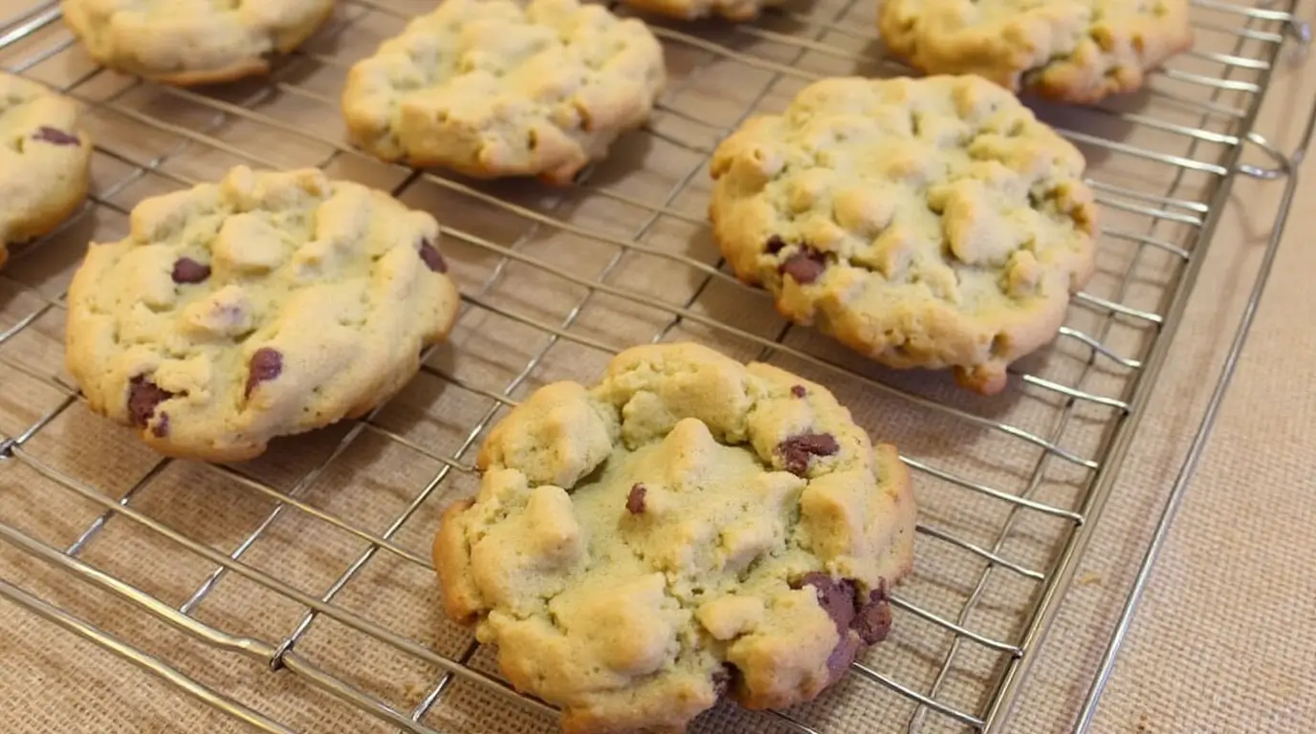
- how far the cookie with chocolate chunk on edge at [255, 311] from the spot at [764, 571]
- 0.112 meters
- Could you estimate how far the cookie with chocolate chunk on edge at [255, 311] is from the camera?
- 0.323 meters
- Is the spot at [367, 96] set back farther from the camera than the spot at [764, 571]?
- yes
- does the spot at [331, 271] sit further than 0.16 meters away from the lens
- yes
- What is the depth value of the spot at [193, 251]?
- 0.335 meters
